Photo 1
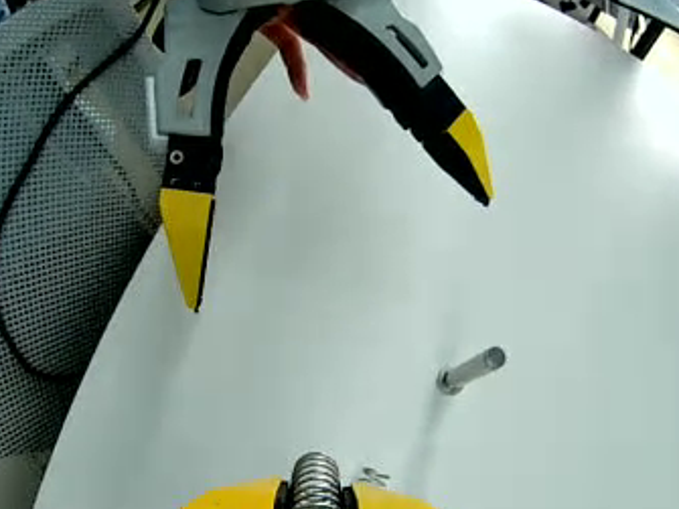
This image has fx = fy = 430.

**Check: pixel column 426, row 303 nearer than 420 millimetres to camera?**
Yes.

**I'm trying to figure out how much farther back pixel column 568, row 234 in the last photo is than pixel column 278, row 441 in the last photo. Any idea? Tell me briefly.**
104 millimetres behind.

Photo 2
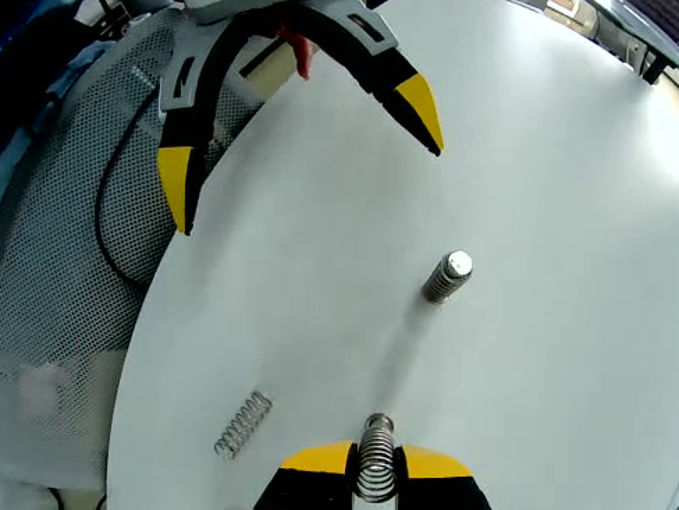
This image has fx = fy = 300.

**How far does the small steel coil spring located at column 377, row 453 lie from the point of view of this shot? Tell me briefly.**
91 millimetres, roughly.

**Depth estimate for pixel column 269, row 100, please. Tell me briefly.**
About 256 millimetres.

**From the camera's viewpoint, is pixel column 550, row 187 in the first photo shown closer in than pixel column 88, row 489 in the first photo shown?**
No.

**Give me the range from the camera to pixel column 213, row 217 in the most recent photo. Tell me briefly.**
Depth: 216 millimetres.

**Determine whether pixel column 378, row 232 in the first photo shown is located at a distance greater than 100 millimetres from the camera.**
Yes.

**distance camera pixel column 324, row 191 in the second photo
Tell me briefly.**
About 210 millimetres from the camera.

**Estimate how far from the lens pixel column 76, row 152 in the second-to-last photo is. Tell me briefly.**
About 227 millimetres.

